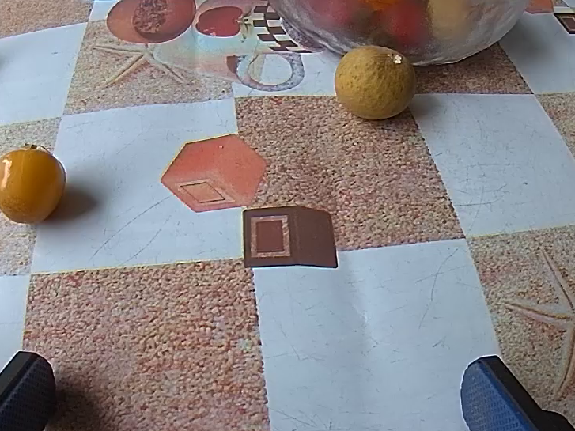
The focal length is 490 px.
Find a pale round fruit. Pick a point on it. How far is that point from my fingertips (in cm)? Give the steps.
Where the fingertips would meet: pixel (255, 345), depth ≈ 13.1 cm
Pale round fruit: pixel (371, 78), depth ≈ 15.3 cm
Forward = object depth - fingertip depth = 15.3 - 13.1 = 2.2 cm
Right of the fingertips ≈ 3.8 cm
Down from the fingertips ≈ -8.0 cm
Distance = √(forward² + right² + down²) = √(2.2² + 3.8² + (-8.0)²) = 9.1 cm
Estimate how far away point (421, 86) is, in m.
0.184
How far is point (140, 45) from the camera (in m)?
0.199
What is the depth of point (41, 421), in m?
0.101
